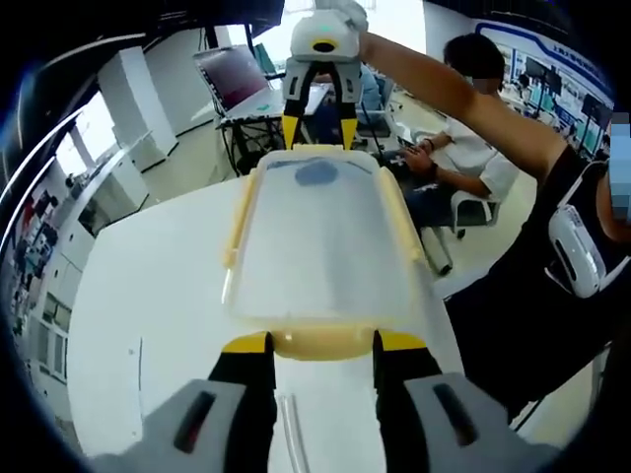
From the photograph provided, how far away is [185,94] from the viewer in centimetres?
291.9

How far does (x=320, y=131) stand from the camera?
1582 mm

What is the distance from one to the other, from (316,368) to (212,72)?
713mm

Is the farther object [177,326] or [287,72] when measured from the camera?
[177,326]

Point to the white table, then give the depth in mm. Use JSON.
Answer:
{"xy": [148, 296], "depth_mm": 333}

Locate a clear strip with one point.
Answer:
[291, 435]

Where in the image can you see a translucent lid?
(320, 246)

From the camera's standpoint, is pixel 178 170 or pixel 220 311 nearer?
pixel 220 311

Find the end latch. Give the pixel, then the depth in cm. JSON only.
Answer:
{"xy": [320, 347], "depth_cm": 10.8}

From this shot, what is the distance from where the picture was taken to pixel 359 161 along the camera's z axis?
23.3 centimetres

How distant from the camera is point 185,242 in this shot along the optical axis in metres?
0.415

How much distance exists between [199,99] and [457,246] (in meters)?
4.945

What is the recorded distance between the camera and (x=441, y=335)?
23.8 centimetres

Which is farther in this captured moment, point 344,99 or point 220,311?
point 220,311

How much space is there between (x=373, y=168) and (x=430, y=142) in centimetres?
78.8

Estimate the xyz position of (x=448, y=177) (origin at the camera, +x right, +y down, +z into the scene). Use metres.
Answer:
(0.480, -0.216, 0.659)

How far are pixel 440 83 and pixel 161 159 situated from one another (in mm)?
4241

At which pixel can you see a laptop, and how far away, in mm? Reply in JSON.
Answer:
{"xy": [237, 78], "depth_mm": 480}

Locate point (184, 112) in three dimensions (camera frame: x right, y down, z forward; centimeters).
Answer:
(-295.7, -266.3, 322.7)

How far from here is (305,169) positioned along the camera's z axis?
230 millimetres

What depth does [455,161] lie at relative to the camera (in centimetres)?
72.0

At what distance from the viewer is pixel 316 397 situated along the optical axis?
0.698ft
